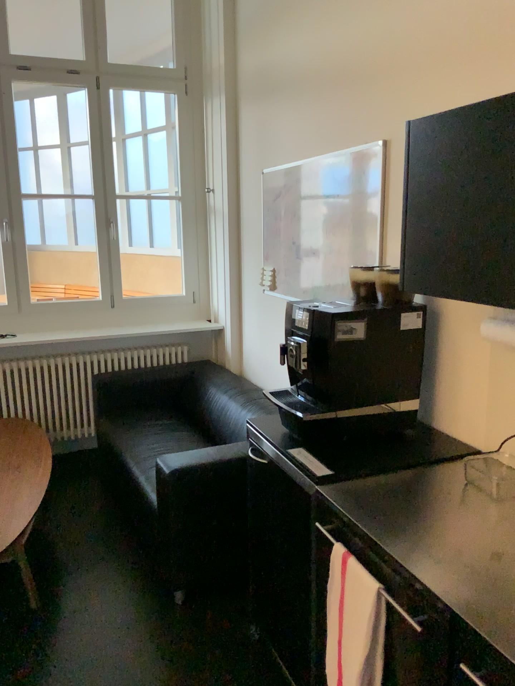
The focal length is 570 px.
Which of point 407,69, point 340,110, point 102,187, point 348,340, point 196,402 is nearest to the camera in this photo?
point 348,340

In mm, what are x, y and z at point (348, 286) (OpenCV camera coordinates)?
(393, -207, 2422)

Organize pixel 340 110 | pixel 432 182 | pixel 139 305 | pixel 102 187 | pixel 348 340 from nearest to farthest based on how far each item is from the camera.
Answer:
pixel 432 182
pixel 348 340
pixel 340 110
pixel 102 187
pixel 139 305

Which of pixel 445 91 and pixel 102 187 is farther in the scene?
pixel 102 187

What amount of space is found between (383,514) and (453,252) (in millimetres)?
673

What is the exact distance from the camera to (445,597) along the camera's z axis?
3.70 ft

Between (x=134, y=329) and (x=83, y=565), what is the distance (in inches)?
67.6

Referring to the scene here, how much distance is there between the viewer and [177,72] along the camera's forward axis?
414cm

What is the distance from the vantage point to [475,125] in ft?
4.09

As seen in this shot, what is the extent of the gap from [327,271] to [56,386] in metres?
2.28

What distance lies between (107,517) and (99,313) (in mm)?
1518

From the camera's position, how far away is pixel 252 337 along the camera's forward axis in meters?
3.58

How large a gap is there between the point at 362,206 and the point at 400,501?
1.28 m

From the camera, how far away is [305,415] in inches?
73.9

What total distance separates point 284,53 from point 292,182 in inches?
25.3

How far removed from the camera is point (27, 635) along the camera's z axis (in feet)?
7.50

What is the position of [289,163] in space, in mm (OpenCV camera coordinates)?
(170, -878, 2906)

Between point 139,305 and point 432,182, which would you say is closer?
point 432,182

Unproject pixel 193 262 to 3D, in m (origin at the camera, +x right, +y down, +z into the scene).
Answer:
(-0.48, -0.56, 4.36)

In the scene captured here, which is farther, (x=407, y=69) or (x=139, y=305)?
(x=139, y=305)

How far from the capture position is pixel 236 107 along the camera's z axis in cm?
354

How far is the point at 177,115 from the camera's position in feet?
13.9

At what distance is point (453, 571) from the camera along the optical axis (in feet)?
3.94
